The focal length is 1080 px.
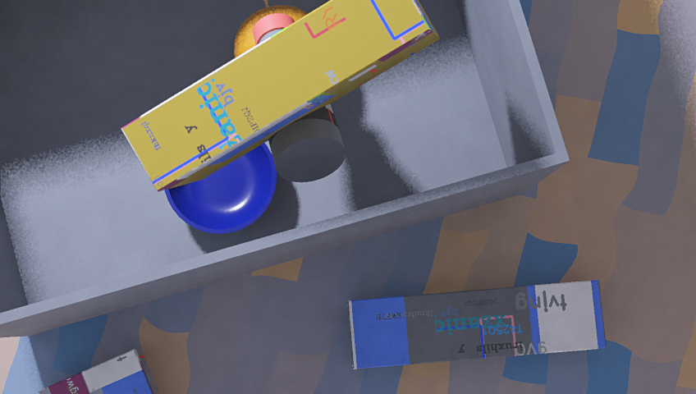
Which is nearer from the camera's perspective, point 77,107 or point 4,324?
point 4,324

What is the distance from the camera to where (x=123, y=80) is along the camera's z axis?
0.814m

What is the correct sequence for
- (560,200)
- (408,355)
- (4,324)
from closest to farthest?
(4,324)
(408,355)
(560,200)

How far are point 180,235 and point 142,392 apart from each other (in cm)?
11.7

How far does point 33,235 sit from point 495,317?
1.125 feet

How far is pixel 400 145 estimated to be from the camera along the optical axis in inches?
31.82

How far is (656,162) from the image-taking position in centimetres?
81.0

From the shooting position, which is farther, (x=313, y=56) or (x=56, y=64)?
(x=56, y=64)

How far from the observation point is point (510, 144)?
0.767 m

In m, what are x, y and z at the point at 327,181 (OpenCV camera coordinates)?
(-0.016, -0.011, 0.805)

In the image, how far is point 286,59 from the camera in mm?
595

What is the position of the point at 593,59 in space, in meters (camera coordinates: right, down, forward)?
(0.186, -0.104, 0.819)

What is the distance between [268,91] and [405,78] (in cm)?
23.5

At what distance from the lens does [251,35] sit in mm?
756

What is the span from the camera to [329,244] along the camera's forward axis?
75.1 centimetres

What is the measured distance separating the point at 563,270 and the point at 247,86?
1.038ft

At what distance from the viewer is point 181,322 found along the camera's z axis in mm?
797
